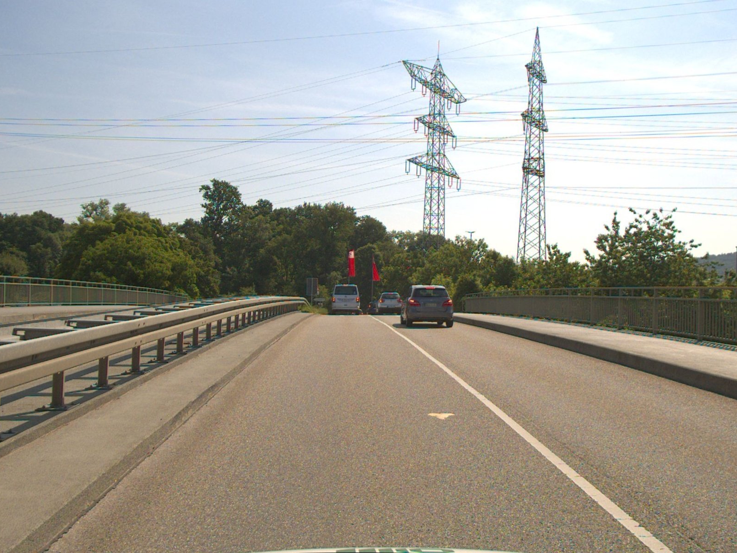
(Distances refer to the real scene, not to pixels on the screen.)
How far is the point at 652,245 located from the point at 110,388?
38816 mm

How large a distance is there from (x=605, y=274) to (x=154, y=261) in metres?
35.6

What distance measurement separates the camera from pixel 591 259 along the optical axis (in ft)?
134

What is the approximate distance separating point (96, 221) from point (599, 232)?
55.2 metres

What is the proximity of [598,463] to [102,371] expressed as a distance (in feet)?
20.7

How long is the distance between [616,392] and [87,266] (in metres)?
55.0

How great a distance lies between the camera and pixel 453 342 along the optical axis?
1929 cm

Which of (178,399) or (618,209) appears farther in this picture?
(618,209)

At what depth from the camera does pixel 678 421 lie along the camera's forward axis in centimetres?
817

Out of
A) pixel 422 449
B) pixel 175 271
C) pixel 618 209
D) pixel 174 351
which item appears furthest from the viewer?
pixel 175 271

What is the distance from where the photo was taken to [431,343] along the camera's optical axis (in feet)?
61.0

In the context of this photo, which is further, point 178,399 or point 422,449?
point 178,399

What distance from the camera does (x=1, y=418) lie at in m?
6.11

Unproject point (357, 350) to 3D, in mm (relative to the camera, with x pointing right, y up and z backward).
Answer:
(-251, -1541, -16383)

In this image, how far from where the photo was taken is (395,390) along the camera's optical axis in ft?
33.1

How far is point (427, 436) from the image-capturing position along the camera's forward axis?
7.16 m

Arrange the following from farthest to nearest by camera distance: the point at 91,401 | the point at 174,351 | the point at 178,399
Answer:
1. the point at 174,351
2. the point at 178,399
3. the point at 91,401

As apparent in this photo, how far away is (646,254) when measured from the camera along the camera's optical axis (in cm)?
4138

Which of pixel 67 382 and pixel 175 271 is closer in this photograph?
pixel 67 382

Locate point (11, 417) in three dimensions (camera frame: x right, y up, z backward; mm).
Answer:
(-3073, -1159, -6357)

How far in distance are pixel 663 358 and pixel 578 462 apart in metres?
7.12

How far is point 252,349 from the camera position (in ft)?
47.3

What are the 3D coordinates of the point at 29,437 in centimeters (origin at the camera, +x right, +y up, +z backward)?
(-263, -119, -572)
